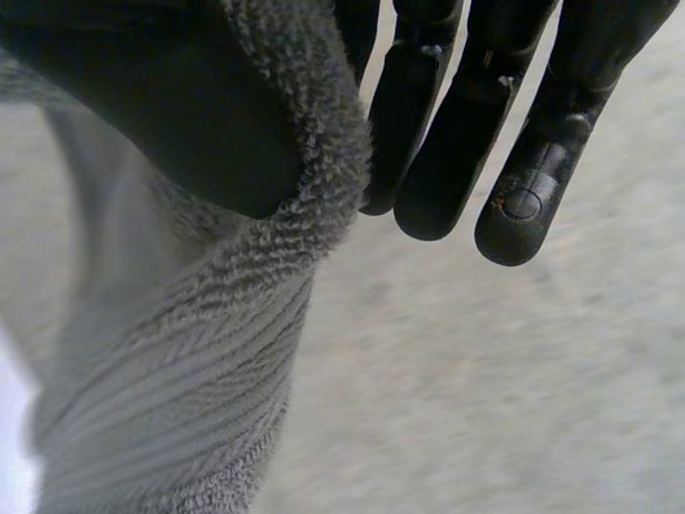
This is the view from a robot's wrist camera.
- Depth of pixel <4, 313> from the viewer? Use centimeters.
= 63.2
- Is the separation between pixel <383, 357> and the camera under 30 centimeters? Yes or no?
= no
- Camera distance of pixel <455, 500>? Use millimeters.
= 565
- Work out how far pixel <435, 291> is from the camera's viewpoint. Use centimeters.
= 60.5
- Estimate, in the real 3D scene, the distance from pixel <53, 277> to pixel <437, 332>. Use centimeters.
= 47.5
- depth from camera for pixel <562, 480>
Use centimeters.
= 55.6
